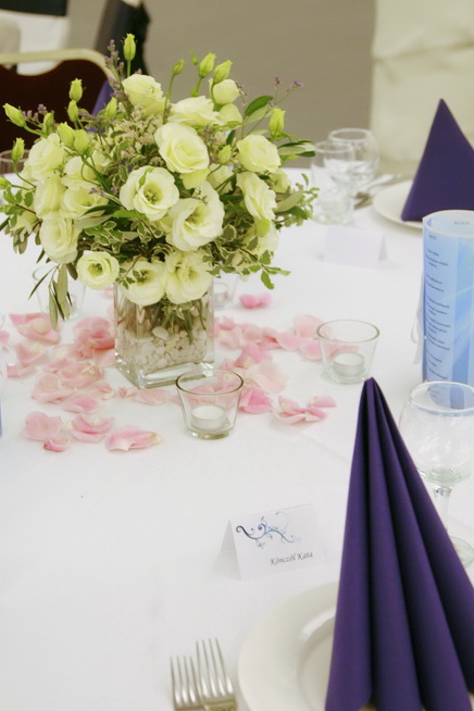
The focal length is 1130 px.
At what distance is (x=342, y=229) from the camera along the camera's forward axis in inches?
79.0

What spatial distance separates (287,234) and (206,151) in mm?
789

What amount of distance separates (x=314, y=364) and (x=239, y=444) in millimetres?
251

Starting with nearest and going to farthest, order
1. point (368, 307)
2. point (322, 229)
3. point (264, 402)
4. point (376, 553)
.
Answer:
point (376, 553) → point (264, 402) → point (368, 307) → point (322, 229)

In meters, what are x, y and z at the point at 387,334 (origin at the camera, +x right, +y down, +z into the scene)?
(0.23, -0.03, 1.73)

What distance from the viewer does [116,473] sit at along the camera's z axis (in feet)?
4.50

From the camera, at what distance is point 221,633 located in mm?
1098

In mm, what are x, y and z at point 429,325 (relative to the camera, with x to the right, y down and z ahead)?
(255, -40, 1509)

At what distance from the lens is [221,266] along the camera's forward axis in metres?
1.46

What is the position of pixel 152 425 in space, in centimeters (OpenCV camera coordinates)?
(-11, 9, 148)

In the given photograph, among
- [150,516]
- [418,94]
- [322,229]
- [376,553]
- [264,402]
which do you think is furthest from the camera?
[418,94]

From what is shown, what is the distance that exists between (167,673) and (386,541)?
0.24 meters

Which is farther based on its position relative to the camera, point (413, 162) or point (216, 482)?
point (413, 162)

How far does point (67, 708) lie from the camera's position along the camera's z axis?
3.29 feet

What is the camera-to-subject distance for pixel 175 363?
1.57 meters

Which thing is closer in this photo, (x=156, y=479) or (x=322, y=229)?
(x=156, y=479)

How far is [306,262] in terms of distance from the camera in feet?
6.57

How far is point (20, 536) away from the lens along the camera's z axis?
125cm

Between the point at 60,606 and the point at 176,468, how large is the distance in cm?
29

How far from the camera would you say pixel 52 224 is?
1.40 metres

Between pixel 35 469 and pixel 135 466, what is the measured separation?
0.40ft

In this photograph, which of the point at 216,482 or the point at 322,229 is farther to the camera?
the point at 322,229

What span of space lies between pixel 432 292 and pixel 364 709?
66 cm
